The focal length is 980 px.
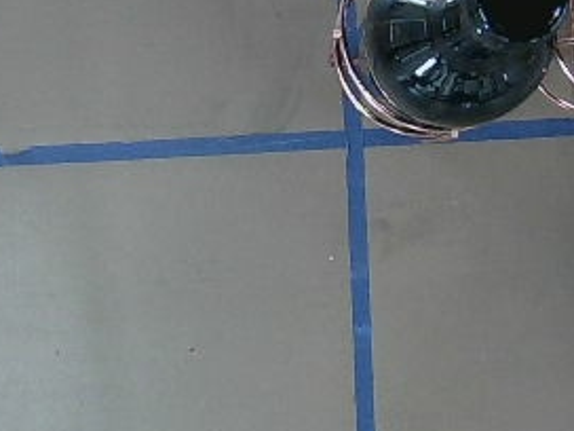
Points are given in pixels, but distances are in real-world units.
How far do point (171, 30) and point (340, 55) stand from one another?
9.3 centimetres

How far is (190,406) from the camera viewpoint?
536mm

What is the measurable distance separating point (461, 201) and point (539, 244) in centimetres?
4.8

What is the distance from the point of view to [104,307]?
53.4cm

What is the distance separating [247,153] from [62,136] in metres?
0.10

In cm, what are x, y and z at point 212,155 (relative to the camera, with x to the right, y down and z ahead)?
(-4.0, -3.2, 52.7)

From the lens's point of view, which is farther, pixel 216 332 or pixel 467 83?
pixel 216 332

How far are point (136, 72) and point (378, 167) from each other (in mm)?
140

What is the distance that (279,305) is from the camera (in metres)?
0.53

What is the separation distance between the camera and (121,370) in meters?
0.54

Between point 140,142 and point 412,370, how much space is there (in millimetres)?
193

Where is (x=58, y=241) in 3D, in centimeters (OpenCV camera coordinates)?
(-12.4, 1.4, 53.2)

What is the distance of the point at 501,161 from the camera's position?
1.713 ft

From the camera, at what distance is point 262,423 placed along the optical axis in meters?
0.54

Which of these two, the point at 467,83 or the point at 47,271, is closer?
the point at 467,83

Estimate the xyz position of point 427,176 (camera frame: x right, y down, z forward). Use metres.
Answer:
(0.076, -0.021, 0.524)

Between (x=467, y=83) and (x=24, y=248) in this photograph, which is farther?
(x=24, y=248)

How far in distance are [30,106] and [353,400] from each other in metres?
0.24

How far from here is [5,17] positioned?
1.721 ft

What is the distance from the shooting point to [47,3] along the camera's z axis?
0.52 m

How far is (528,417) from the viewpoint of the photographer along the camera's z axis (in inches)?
20.89
